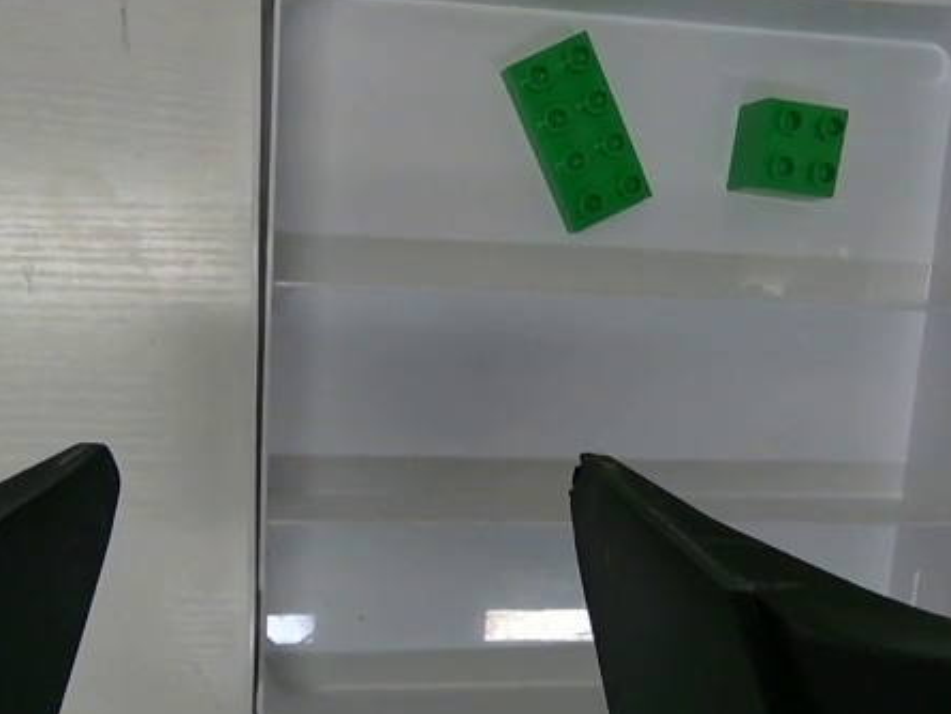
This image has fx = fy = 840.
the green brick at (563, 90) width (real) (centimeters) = 3.3
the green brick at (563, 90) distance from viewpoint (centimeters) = 29.5
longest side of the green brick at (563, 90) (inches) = 2.5
